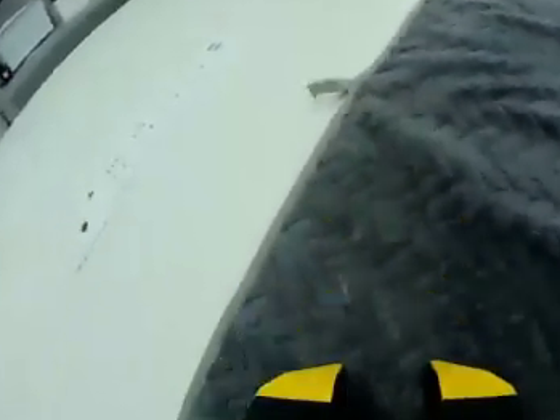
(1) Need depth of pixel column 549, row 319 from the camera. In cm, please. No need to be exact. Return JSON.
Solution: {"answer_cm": 11}
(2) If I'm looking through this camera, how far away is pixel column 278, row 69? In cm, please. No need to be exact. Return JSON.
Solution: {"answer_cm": 28}
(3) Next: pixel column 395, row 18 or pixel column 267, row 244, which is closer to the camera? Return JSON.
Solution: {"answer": "pixel column 267, row 244"}
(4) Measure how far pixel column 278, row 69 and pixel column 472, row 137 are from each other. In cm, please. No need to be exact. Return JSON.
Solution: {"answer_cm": 18}
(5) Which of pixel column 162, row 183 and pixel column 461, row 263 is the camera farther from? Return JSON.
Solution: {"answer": "pixel column 162, row 183"}
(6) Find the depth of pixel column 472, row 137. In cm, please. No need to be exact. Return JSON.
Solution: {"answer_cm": 18}
